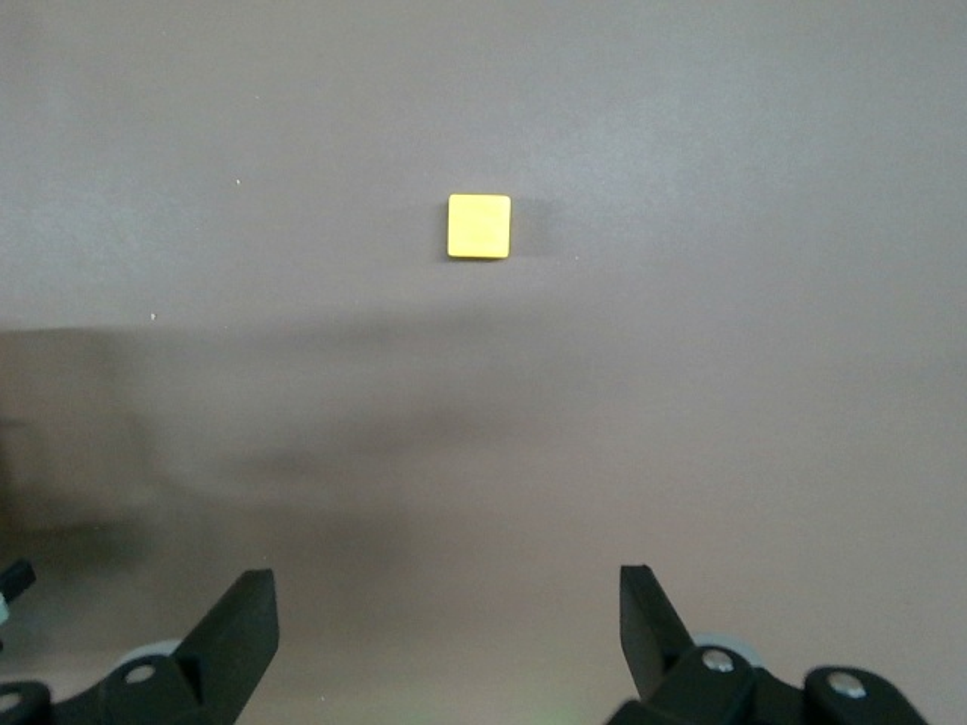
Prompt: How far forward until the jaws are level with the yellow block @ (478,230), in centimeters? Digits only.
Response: 33.3

